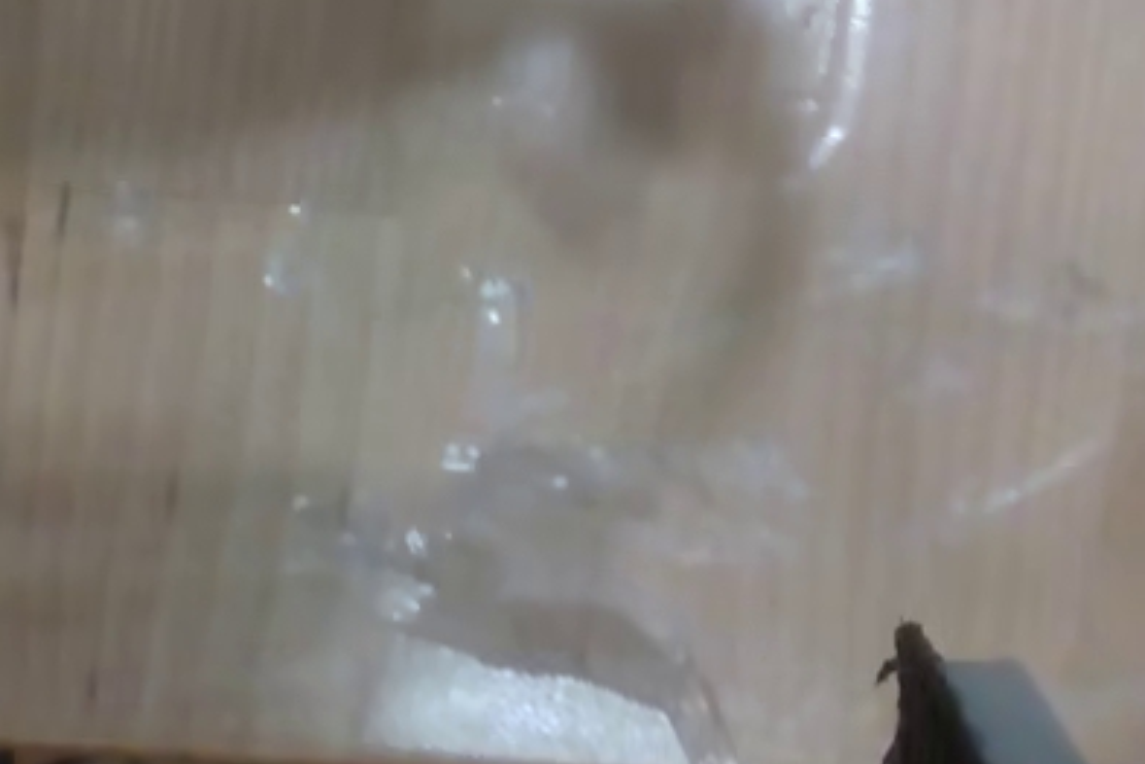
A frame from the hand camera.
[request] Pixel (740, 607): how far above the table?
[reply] Approx. 0 mm.
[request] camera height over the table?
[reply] Approx. 205 mm.
